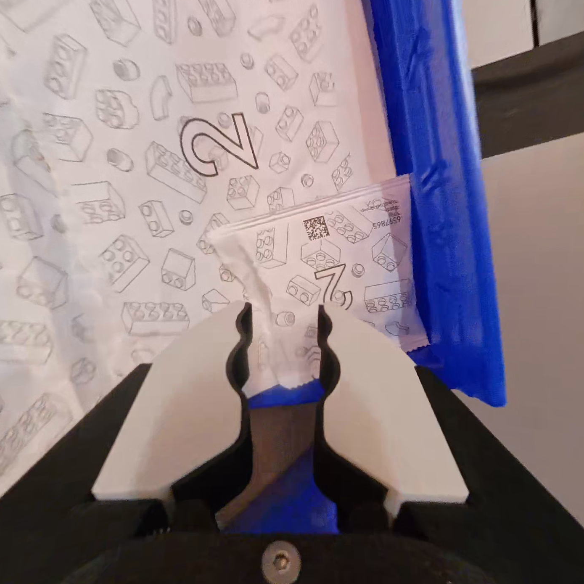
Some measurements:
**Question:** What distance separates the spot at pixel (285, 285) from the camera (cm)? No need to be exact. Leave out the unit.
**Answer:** 17

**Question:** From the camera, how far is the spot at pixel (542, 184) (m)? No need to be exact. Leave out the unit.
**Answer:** 0.20

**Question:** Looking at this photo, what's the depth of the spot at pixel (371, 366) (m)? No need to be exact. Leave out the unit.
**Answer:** 0.09

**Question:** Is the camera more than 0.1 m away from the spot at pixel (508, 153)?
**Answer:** Yes

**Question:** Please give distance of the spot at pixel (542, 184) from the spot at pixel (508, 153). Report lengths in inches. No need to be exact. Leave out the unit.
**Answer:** 1

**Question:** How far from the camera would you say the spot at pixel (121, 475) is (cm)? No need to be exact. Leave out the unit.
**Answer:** 6

